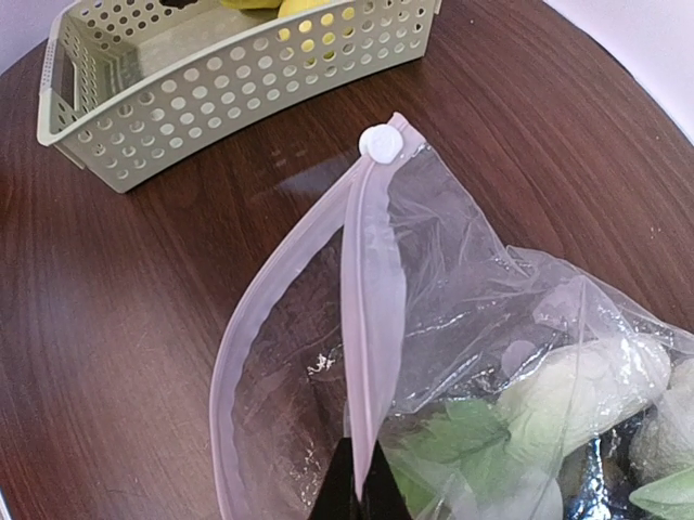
lens-to-surface at x=162, y=343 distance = 199 mm
distant one of the surface at x=524, y=114, the surface at x=324, y=280 = the surface at x=524, y=114
nearer of the white slider seen at x=380, y=141 and the surface at x=580, y=170 = the white slider seen at x=380, y=141
depth reading for the surface at x=223, y=85 = 204 mm
